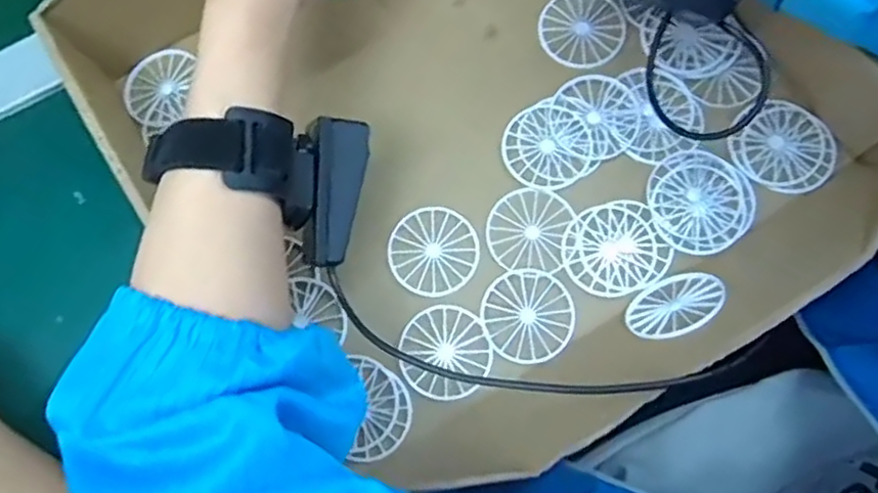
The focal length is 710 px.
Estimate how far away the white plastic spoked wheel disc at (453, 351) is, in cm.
38.2
